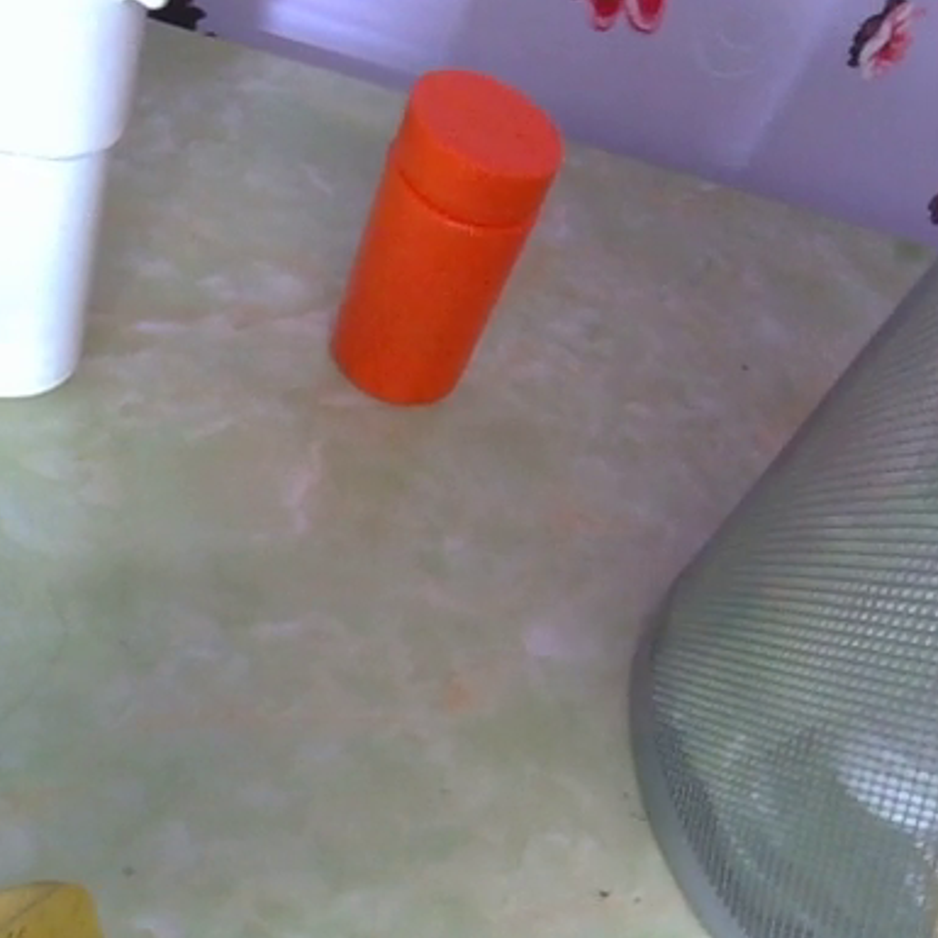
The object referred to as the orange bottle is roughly 11.7 cm long.
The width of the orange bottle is 4.8 cm.
